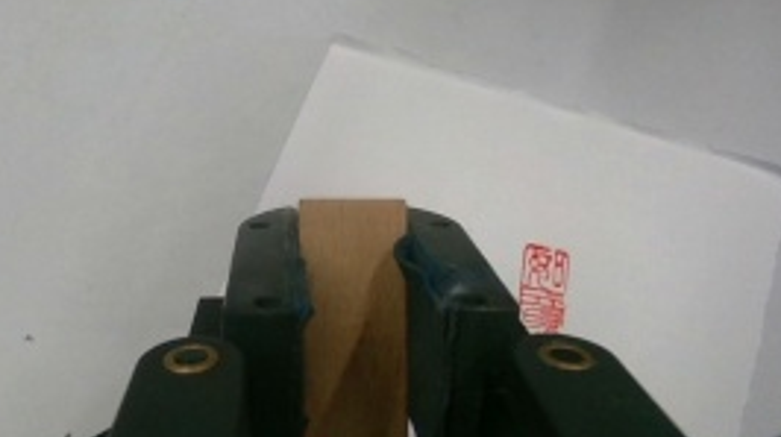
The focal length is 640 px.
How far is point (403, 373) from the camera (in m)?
0.10
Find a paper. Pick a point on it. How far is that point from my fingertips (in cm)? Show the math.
Where the fingertips would meet: at (339, 277), depth ≈ 10.8 cm
Paper: at (623, 224), depth ≈ 18.8 cm
Ahead = object depth - fingertip depth = 18.8 - 10.8 = 8.0 cm
Right of the fingertips ≈ 8.8 cm
Down from the fingertips ≈ -1.9 cm
Total distance = √(ahead² + right² + down²) = √(8.0² + 8.8² + (-1.9)²) = 12.0 cm
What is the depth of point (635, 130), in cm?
19.6
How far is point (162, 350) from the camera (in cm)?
8.0
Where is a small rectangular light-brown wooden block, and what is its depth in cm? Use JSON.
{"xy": [350, 230], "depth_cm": 10.2}
